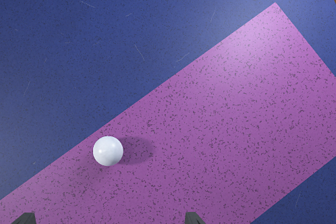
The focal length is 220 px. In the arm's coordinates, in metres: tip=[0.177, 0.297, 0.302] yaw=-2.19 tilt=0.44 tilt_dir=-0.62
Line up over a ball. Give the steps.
Ball: at (108, 150)
Where the gripper would land: (125, 179)
Error right in the image ≈ -0.022 m
Error up in the image ≈ 0.042 m
Image right, in the arm's axes = (cos(yaw), sin(yaw)) = (cos(-2.19), sin(-2.19)) = (-0.580, -0.814)
Image up, in the arm's axes = (-sin(yaw), cos(yaw)) = (0.814, -0.580)
Move = error right × image right + error up × image up = -0.022 × (-0.580, -0.814) + 0.042 × (0.814, -0.580) = (0.047, -0.006) m
New position = tip + move = (0.177, 0.297) + (0.047, -0.006) = (0.224, 0.291) m
Length of the move = √(0.047² + (-0.006)²) = 0.047 m
Lined up already (within 0.02 m)? 0.047 ≥ 0.02, so no
